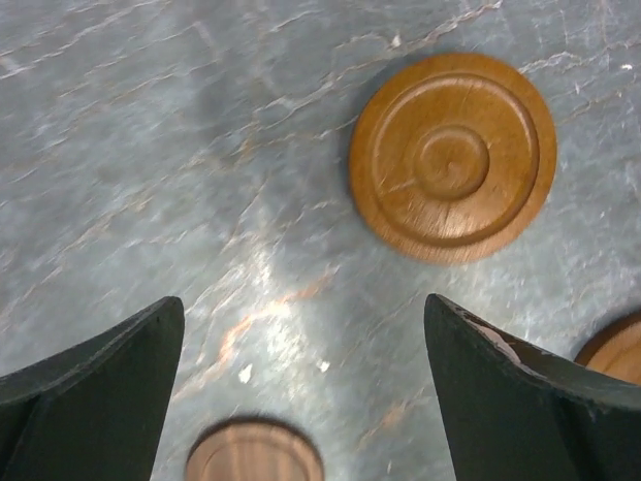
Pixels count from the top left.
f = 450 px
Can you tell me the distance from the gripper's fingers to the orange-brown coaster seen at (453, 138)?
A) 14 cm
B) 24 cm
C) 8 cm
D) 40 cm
A
